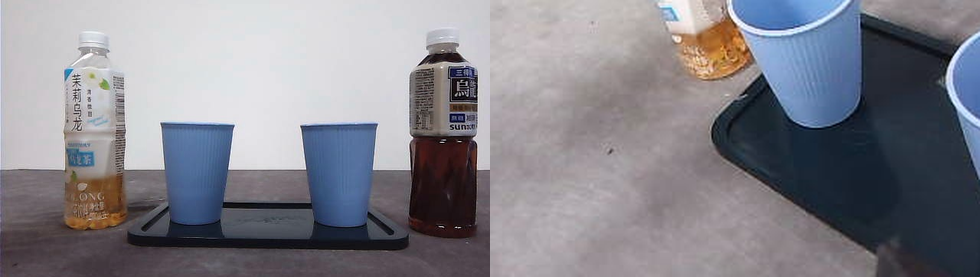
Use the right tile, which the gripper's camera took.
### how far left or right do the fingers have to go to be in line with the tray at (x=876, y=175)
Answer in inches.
Right by 5.5 inches

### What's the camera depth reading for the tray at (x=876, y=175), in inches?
17.3 inches

